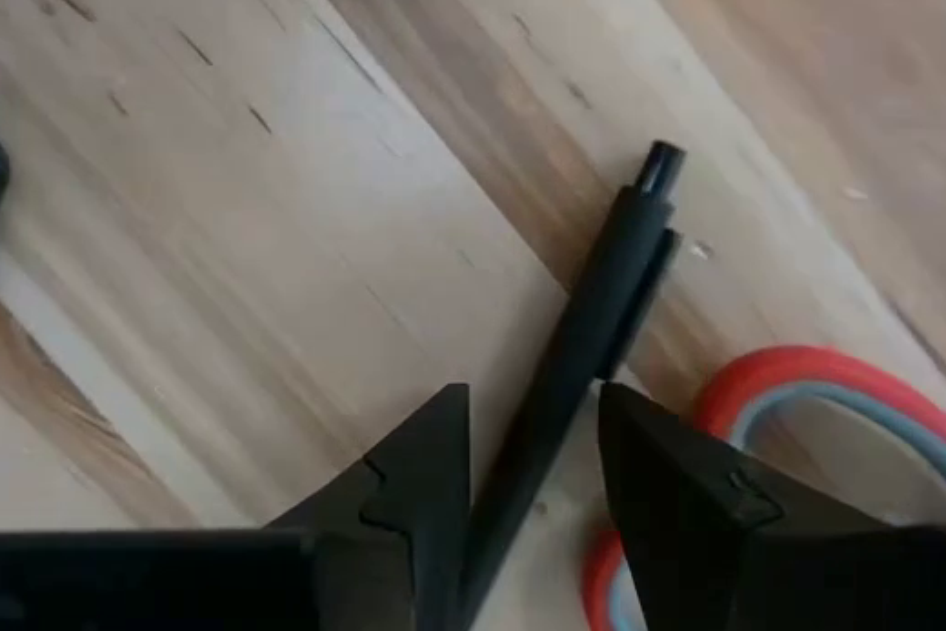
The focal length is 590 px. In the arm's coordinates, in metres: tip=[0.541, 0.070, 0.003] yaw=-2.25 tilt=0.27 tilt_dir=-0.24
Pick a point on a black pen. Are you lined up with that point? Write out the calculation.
Black pen: at (575, 388)
Going straight down, the gripper lands at: (543, 407)
Error right in the picture ~ 0.005 m
Error up in the picture ~ 0.004 m
Picture right, in the arm's axes = (cos(yaw), sin(yaw)) = (cos(-2.25), sin(-2.25)) = (-0.628, -0.778)
Picture up, in the arm's axes = (-sin(yaw), cos(yaw)) = (0.778, -0.628)
Move = error right * picture right + error up * picture up = 0.005 * (-0.628, -0.778) + 0.004 * (0.778, -0.628) = (0.000, -0.006) m
New position = tip + move = (0.541, 0.070) + (0.000, -0.006) = (0.541, 0.064) m
Distance to move = sqrt(0.000**2 + (-0.006)**2) = 0.006 m
Lined up (within 0.02 m)? 0.006 < 0.02, so yes
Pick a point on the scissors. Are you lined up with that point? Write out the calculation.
Scissors: at (839, 400)
Going straight down, the gripper lands at: (543, 407)
Error right in the picture ~ 0.052 m
Error up in the picture ~ 0.003 m
Picture right, in the arm's axes = (cos(yaw), sin(yaw)) = (cos(-2.25), sin(-2.25)) = (-0.628, -0.778)
Picture up, in the arm's axes = (-sin(yaw), cos(yaw)) = (0.778, -0.628)
Move = error right * picture right + error up * picture up = 0.052 * (-0.628, -0.778) + 0.003 * (0.778, -0.628) = (-0.030, -0.042) m
New position = tip + move = (0.541, 0.070) + (-0.030, -0.042) = (0.511, 0.028) m
Distance to move = sqrt((-0.030)**2 + (-0.042)**2) = 0.052 m
Lined up (within 0.02 m)? 0.052 >= 0.02, so no
